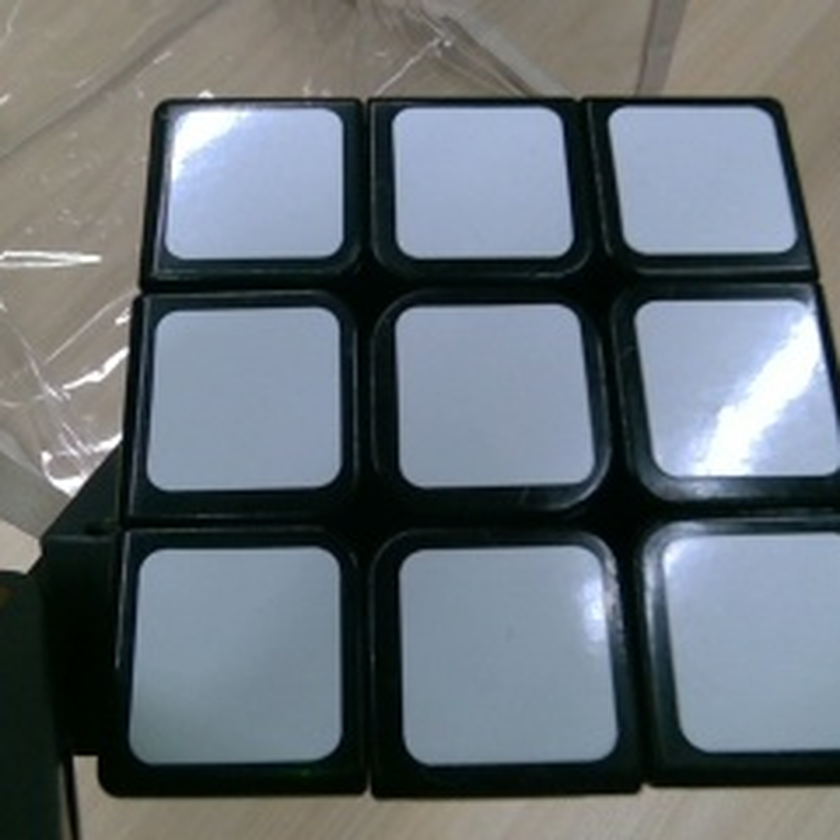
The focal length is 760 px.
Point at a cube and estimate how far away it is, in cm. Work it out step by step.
Position in the image: (502, 691)
Edge pixels: (505, 533), (505, 792)
Apparent span = 792 - 533 = 259 px
Actual span: about 1.9 cm
Distance from the camera = focal length * actual span / apparent span = 760 * 1.9 / 259 = 5.6 cm
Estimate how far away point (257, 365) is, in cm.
6.8
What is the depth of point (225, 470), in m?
0.065
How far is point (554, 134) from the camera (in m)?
0.073
